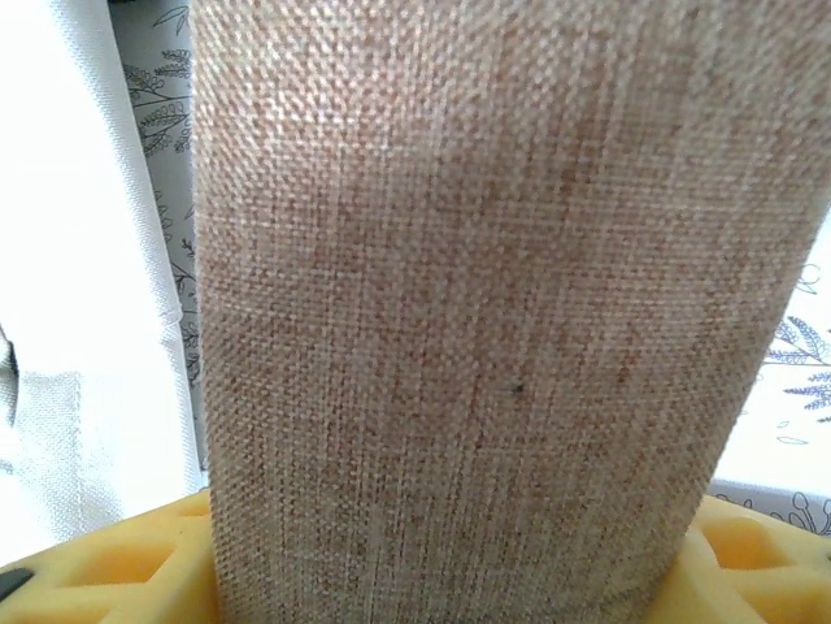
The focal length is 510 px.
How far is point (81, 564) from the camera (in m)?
0.065
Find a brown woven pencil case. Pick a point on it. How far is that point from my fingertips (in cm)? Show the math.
Where the fingertips would meet: pixel (425, 505), depth ~ 9.3 cm
Brown woven pencil case: pixel (507, 326), depth ~ 5.5 cm
Forward = object depth - fingertip depth = 5.5 - 9.3 = -3.8 cm
Right of the fingertips ~ 0.8 cm
Down from the fingertips ~ -3.4 cm
Total distance = sqrt(forward**2 + right**2 + down**2) = sqrt((-3.8)**2 + 0.8**2 + (-3.4)**2) = 5.2 cm
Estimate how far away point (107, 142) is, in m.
0.148
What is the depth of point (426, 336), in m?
0.056
